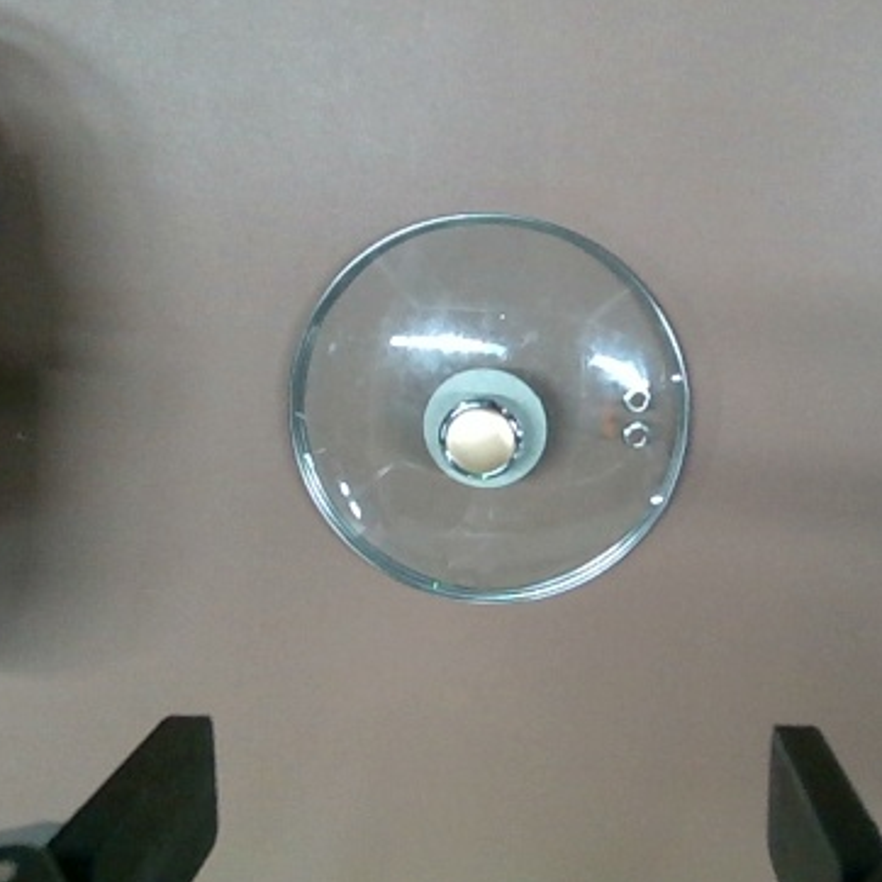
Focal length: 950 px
width (the lid at column 493, row 398) ... 23.8cm
camera depth of the lid at column 493, row 398 ... 52.4cm
